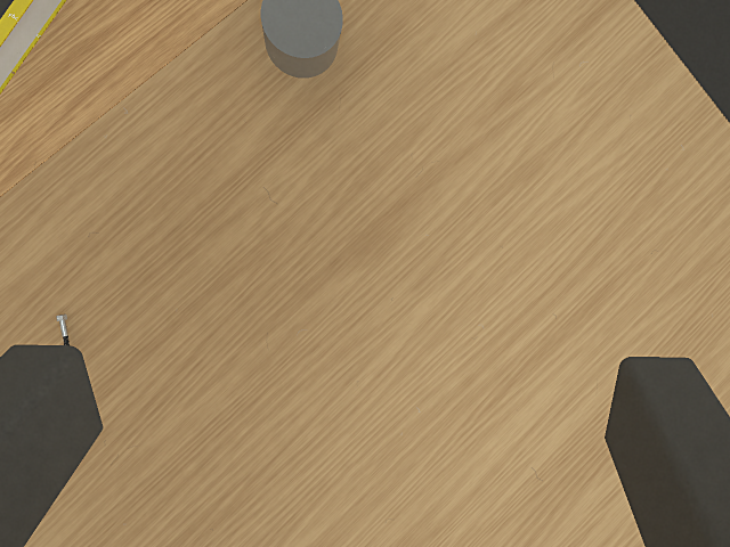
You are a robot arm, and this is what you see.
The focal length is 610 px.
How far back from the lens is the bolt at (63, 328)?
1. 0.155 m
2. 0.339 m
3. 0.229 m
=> 2
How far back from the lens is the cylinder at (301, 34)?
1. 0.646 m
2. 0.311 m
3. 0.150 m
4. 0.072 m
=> 2
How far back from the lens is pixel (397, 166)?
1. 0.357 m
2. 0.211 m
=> 1
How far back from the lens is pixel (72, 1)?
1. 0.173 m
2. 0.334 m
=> 2
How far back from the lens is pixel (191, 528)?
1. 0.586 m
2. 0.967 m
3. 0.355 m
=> 3
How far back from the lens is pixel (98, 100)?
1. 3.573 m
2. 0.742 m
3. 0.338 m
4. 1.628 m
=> 3
